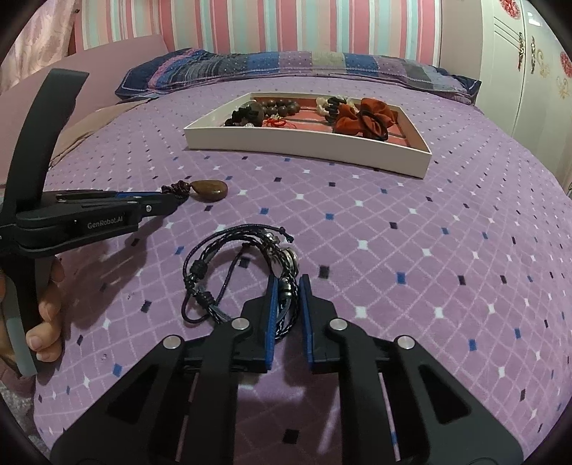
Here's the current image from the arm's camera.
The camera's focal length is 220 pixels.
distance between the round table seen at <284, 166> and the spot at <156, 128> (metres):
Not in the image
